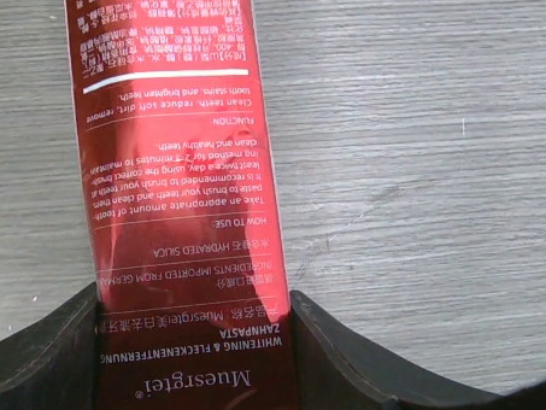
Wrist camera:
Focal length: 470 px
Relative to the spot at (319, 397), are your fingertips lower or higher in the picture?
higher
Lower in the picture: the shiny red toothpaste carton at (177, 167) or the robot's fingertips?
the robot's fingertips
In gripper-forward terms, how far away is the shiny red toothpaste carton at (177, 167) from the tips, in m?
0.018 m
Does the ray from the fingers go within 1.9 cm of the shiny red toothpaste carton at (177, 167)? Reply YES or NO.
NO
